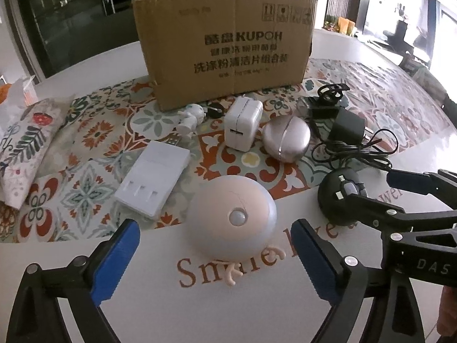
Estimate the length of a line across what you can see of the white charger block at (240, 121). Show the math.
Physical size ≈ 5.6 cm
Edges: (234, 149), (247, 97)
Apparent size = √((247 - 234)² + (149 - 97)²) = 54 px
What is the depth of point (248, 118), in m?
0.173
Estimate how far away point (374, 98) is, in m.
0.276
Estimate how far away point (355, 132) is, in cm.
18.4
